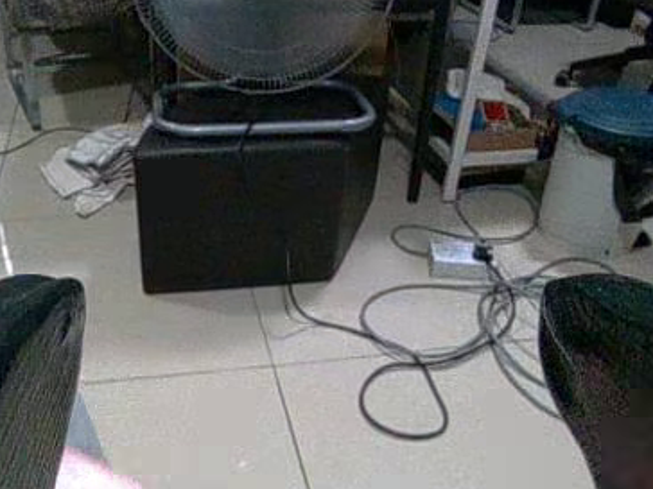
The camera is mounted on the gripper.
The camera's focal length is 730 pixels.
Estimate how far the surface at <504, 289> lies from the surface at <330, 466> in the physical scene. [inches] 21.9 in
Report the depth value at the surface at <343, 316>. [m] 1.355 m
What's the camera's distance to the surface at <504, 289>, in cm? 145.1 cm
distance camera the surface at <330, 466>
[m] 1.077 m
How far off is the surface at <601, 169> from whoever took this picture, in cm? 146.0 cm
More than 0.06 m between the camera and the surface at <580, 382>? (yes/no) yes
